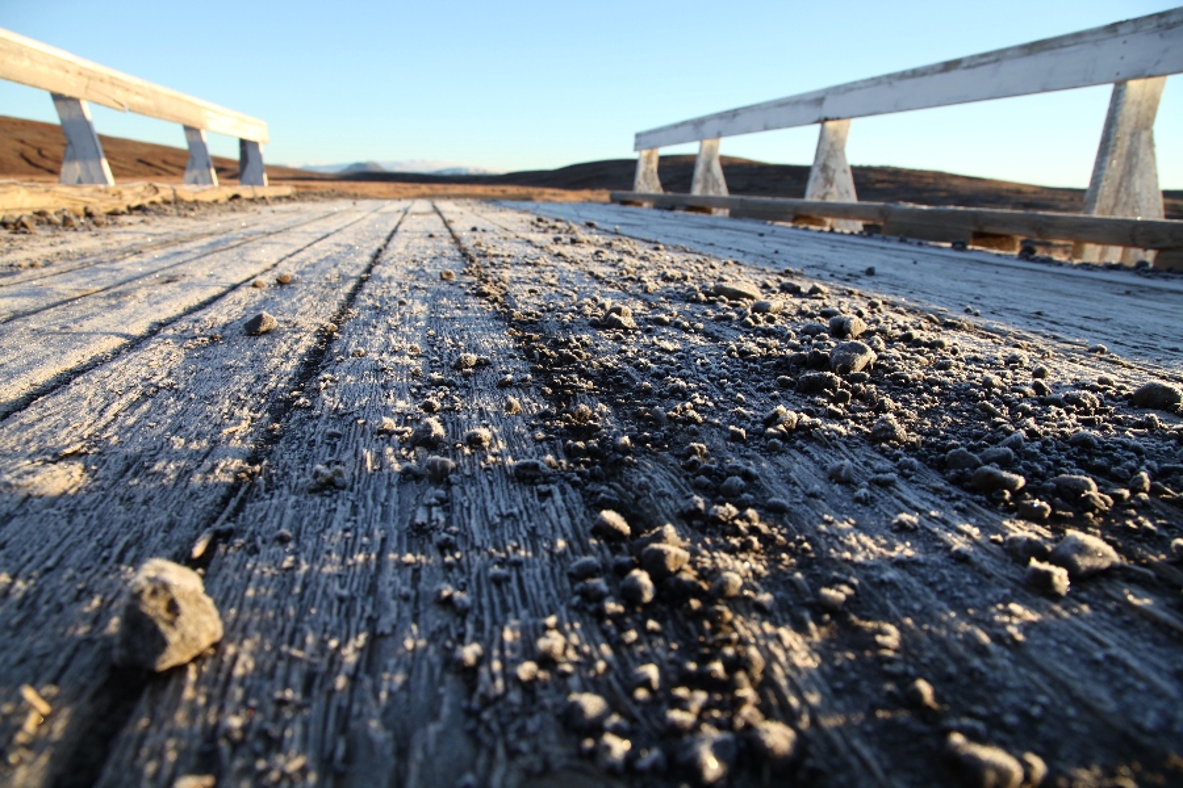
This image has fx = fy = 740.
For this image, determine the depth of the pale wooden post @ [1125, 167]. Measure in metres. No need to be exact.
1.81 metres
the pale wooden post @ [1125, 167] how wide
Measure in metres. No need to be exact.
0.15 metres
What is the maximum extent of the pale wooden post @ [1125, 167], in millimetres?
450 millimetres
